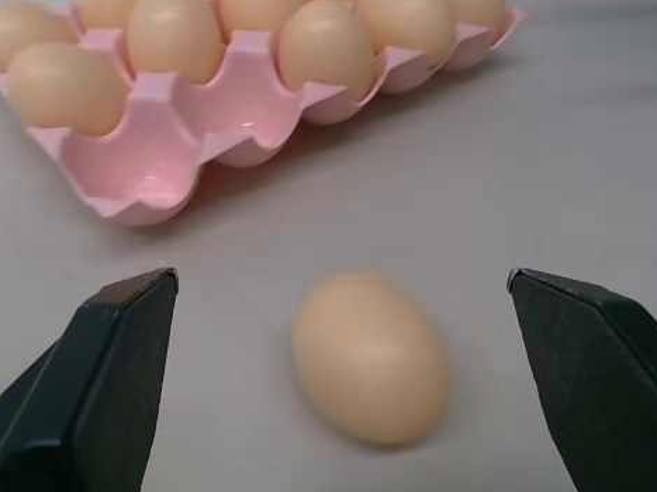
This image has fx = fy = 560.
Need depth of the spot at pixel (259, 182) from the camera. No need to be exact.
About 223 mm
Quick one: depth of the spot at pixel (58, 200)? No need to be exact.
About 208 mm
Depth ordering question: the spot at pixel (211, 236) in front of the spot at pixel (249, 339) relative to the camera?
No
